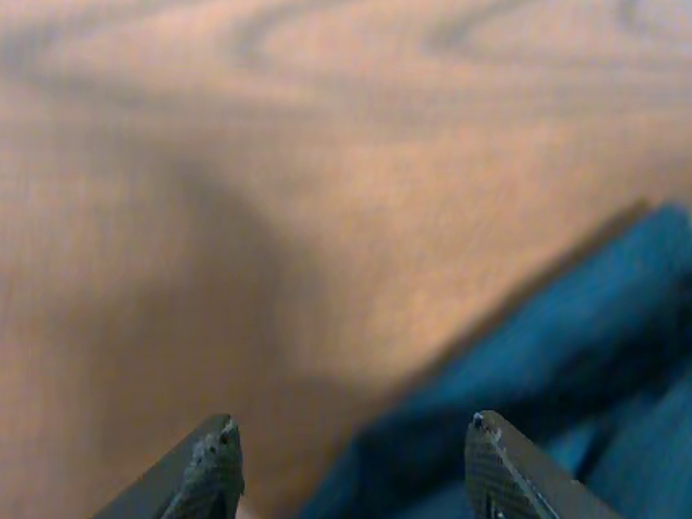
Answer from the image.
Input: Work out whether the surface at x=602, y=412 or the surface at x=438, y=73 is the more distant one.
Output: surface at x=438, y=73
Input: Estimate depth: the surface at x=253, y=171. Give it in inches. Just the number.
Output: 8.2
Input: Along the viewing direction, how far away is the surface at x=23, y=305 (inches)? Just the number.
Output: 6.7
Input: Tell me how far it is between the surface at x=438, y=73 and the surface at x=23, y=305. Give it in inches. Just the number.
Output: 8.0
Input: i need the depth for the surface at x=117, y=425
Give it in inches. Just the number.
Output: 6.4
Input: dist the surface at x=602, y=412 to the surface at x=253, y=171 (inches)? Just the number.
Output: 6.5
